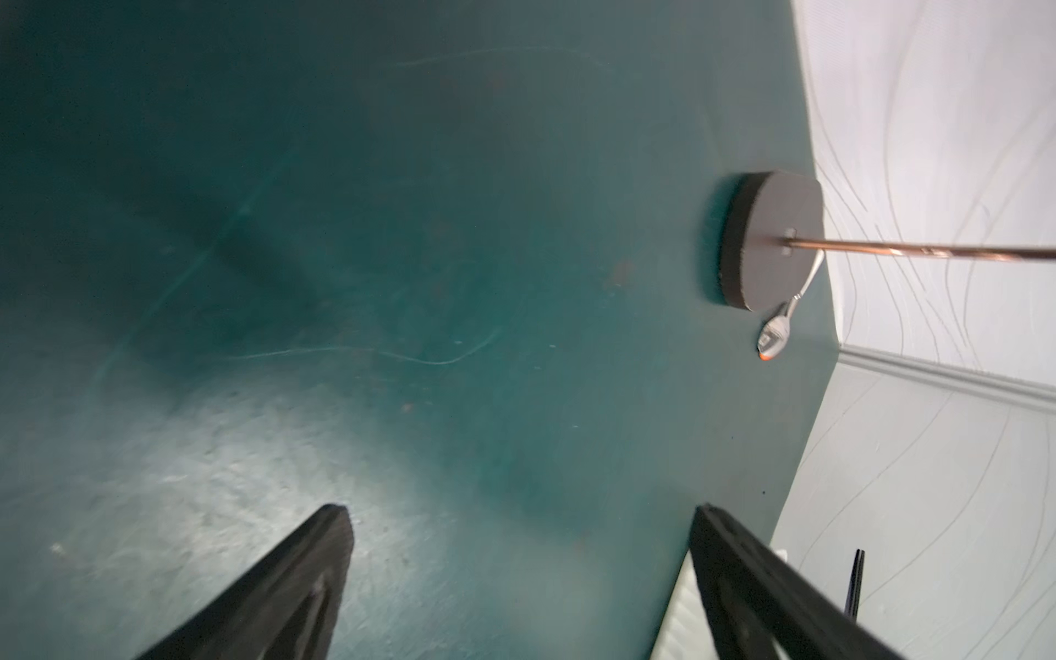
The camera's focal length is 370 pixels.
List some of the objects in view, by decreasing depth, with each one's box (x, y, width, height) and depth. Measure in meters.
- silver spoon: [757, 250, 68, 111], 0.438 m
- brown round base with copper rod: [719, 170, 337, 141], 0.339 m

